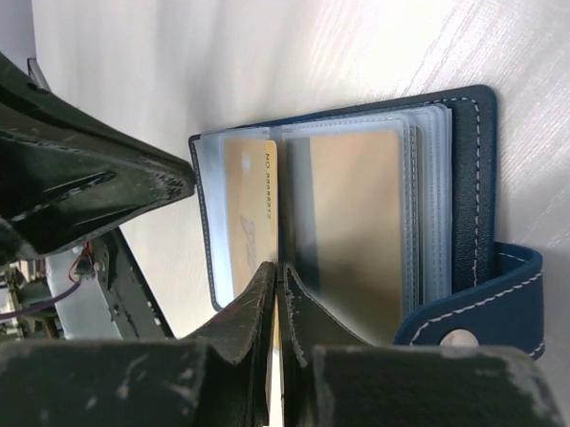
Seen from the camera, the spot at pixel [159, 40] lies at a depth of 23 centimetres.
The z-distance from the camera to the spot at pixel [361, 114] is 12 centimetres.
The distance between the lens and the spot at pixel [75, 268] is 46 centimetres.
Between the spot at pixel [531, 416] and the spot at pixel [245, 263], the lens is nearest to the spot at pixel [531, 416].
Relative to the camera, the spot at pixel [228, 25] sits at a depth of 17 centimetres.
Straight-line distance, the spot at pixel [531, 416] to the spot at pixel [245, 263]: 15 centimetres.
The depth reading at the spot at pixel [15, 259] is 18 centimetres.
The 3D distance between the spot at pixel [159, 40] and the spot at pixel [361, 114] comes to 17 centimetres.
